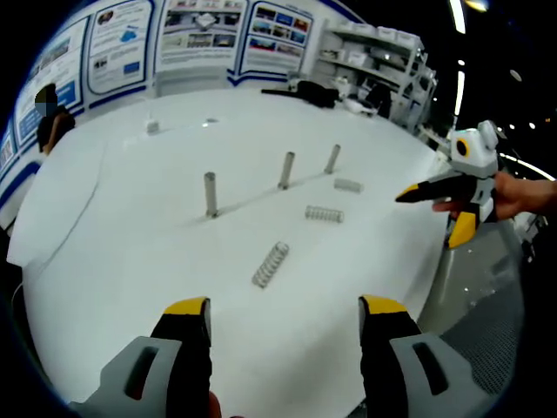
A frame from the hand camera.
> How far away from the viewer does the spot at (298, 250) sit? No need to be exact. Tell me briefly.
About 206mm.
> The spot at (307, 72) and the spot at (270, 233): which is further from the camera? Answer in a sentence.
That's the spot at (307, 72).
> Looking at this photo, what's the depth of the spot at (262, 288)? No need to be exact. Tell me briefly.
Maybe 166mm.
